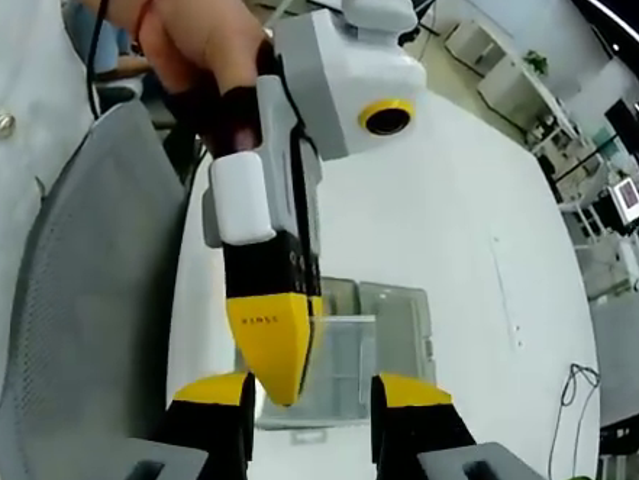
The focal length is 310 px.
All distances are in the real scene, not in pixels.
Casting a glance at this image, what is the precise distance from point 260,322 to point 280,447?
9.89 inches

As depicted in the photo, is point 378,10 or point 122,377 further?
point 122,377

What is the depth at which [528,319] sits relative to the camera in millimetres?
535

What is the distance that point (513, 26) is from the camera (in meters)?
3.371

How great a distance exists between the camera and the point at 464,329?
44.3cm

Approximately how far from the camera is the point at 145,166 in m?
0.263

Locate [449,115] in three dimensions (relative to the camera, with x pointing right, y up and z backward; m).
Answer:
(0.378, 0.358, -0.778)

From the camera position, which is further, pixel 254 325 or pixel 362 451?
pixel 362 451

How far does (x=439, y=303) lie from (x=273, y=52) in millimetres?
423

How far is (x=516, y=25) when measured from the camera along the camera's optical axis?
10.916 ft

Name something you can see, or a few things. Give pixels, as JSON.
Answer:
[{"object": "clear divider", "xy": [348, 354]}]

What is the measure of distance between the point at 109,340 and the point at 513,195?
0.934 metres

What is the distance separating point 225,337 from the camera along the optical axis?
302 millimetres

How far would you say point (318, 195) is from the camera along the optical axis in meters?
0.438

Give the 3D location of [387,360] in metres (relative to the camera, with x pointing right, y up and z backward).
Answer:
(0.082, -0.144, -0.342)

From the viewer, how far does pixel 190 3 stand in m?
0.111

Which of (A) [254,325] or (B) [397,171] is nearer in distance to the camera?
(A) [254,325]

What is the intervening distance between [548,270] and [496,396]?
1.485ft
